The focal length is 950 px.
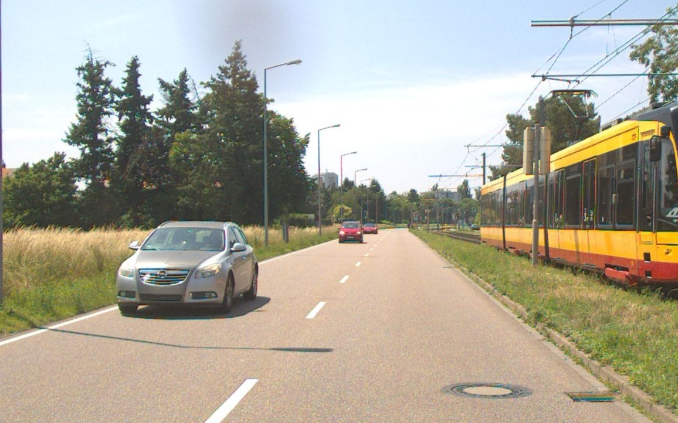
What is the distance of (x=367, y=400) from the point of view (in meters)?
8.43

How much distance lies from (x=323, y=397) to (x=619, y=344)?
3725mm

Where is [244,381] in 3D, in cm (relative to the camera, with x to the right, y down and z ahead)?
(-92, 158, 931)

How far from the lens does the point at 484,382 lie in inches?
364

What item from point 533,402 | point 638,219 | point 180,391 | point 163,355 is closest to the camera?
point 533,402

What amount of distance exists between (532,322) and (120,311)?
23.5ft

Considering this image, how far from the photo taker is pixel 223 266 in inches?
650

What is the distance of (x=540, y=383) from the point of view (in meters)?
9.30

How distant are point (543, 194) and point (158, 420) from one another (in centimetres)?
2283

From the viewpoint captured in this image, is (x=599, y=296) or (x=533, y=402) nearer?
(x=533, y=402)

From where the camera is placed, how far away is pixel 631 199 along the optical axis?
17534 millimetres

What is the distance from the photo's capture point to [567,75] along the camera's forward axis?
29666 millimetres

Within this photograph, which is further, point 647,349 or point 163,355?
point 163,355

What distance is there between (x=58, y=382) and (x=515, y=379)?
4.47 m

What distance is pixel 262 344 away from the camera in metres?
12.1

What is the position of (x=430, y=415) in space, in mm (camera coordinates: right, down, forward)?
(748, 1602, 7738)

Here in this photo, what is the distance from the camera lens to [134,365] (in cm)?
1050

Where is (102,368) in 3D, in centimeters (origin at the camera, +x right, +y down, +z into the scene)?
(-250, 160, 1028)

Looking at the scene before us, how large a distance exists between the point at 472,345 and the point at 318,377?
311 cm

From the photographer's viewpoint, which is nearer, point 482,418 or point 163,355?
point 482,418

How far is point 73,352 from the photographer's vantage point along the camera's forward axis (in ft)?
37.9

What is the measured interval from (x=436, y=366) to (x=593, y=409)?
2.75m

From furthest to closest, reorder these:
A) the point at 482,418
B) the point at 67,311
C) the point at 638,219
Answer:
1. the point at 638,219
2. the point at 67,311
3. the point at 482,418
